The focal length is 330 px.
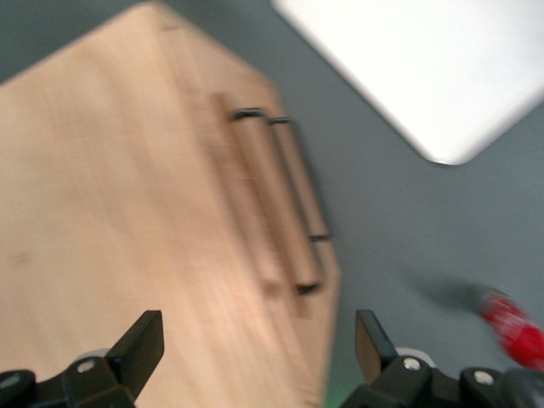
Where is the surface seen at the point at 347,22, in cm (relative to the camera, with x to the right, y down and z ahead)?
(10.7, -27.2, 48.6)

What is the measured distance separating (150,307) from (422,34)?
49.4cm

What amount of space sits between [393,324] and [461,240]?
0.180m

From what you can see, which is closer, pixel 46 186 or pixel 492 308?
pixel 46 186

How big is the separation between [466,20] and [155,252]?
501mm

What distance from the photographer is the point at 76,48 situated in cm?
23.6

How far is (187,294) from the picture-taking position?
0.247 meters

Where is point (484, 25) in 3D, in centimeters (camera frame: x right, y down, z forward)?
(28.6, -24.6, 44.5)

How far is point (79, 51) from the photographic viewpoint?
23.7cm

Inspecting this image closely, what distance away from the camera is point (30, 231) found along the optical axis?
0.298m

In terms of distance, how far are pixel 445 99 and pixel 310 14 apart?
9.38 inches

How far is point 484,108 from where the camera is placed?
46.5cm

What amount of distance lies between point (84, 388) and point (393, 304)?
54.1 centimetres

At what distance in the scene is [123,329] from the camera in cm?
28.3

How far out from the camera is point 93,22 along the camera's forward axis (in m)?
0.587

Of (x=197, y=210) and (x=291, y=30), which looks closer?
(x=197, y=210)

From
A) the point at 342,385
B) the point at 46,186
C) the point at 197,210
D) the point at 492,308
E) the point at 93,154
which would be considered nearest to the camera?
the point at 197,210

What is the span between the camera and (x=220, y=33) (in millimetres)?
537

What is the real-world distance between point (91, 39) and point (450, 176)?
48.1 cm

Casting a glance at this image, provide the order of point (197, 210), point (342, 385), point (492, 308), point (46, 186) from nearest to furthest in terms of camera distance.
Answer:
point (197, 210), point (46, 186), point (492, 308), point (342, 385)

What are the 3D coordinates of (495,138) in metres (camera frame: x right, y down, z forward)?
(0.317, -0.096, 0.469)

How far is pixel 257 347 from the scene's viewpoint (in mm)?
239
